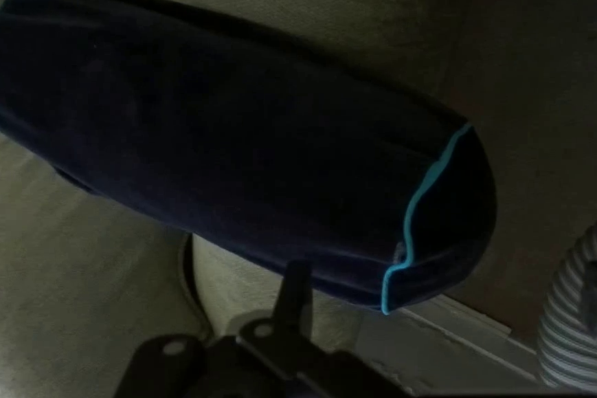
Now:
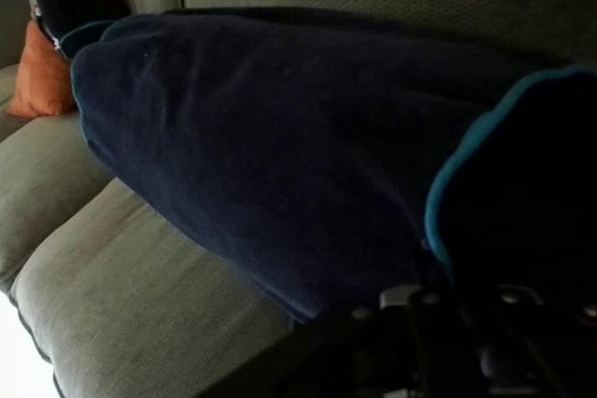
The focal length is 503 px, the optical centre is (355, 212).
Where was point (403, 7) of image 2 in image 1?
[327, 38]
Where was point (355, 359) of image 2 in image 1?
on the gripper
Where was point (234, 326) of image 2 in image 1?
[128, 270]
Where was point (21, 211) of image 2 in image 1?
out of view
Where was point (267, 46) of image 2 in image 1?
[240, 75]
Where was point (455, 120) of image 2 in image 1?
[401, 169]
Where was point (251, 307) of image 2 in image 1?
[143, 252]
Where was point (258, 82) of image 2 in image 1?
[242, 109]
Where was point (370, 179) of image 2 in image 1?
[347, 198]
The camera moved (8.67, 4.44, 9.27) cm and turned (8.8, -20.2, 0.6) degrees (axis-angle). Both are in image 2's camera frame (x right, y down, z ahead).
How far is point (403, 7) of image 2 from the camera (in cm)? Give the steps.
In image 1: (327, 38)
Lens distortion: small
Without the rotation = (327, 38) rotated by (-8.8, 20.2, -0.6) degrees = (505, 115)
Parallax in y = 115 - 7 = 108 px
Pixels from centre = 115 - 212 = -97 px
Depth = (focal length * move down - pixels from centre * move ahead) / parallax = (503 * 4.44 - (-97) * 9.27) / 108 = (2233.32 - (-899.19)) / 108 = 3132.51 / 108 = 29.0 cm
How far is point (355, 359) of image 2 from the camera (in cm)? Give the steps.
In image 1: it moves with the camera, so can't triangulate
Depth by eye ~ 11.4 cm
